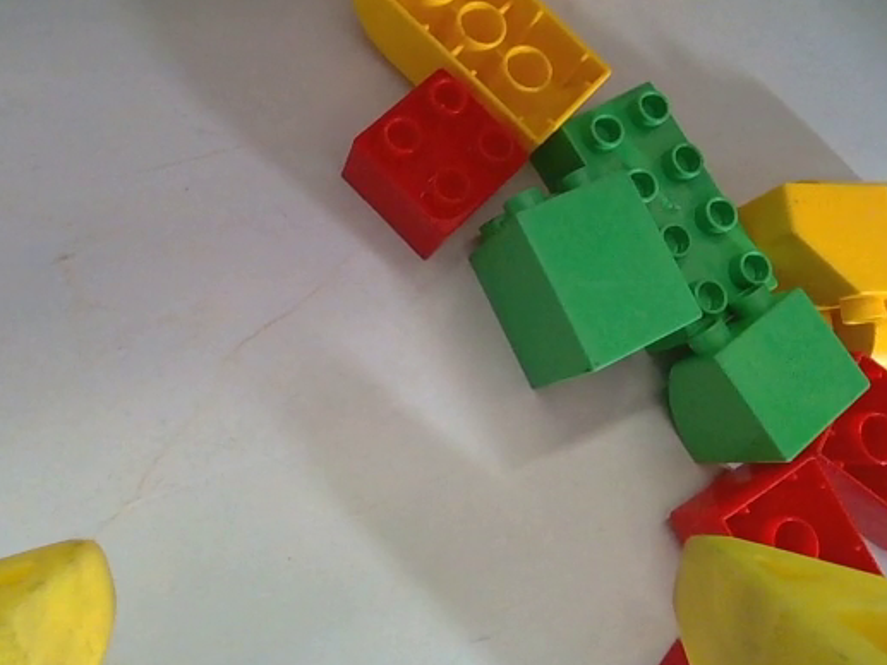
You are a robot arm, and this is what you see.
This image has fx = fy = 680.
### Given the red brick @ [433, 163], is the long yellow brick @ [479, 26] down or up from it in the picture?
up

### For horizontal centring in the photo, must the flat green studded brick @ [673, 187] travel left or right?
left

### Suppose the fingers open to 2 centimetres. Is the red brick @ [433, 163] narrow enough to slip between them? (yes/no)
No

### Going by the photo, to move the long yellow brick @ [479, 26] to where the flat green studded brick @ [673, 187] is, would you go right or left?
right

